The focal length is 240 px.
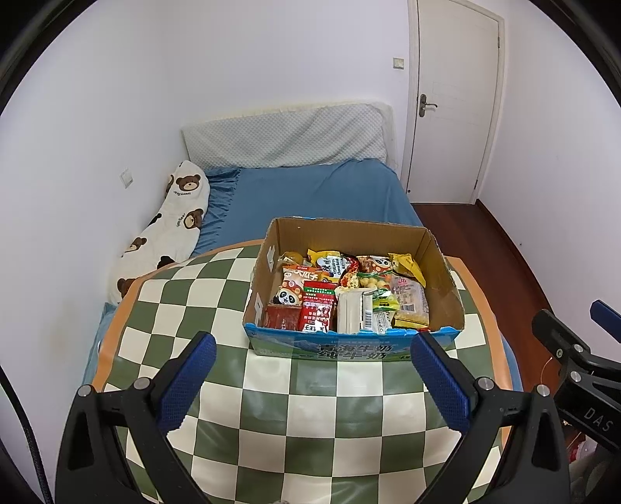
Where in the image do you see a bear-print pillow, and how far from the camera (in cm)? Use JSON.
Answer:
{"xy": [163, 240], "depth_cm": 107.0}

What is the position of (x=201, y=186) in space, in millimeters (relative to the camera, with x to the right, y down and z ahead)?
(-722, -506, 1369)

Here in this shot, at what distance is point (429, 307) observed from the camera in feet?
1.39

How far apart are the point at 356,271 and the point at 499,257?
183.1 cm

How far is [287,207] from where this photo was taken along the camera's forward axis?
128.0 centimetres

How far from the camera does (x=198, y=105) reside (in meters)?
1.30

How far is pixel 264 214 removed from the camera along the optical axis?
1.27m

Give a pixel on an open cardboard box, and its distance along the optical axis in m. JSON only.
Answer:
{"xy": [443, 278], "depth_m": 0.391}

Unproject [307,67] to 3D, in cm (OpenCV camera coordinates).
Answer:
(-3.3, -132.2, 118.7)

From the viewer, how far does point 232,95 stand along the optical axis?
129.2 cm

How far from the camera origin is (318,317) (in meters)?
0.40

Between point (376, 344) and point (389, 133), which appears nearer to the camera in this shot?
point (376, 344)

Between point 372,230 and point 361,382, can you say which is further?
point 372,230

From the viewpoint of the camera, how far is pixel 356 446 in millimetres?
294

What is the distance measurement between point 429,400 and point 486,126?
2241 mm

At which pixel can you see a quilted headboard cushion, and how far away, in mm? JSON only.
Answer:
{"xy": [287, 135], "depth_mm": 1508}

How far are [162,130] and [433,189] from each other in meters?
2.30

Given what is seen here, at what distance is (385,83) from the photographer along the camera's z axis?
126.8cm

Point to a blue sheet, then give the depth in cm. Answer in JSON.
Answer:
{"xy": [318, 193], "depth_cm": 135.5}

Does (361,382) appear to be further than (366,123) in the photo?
No

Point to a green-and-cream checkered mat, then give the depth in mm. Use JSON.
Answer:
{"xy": [303, 419], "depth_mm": 324}

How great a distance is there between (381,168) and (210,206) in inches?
46.42
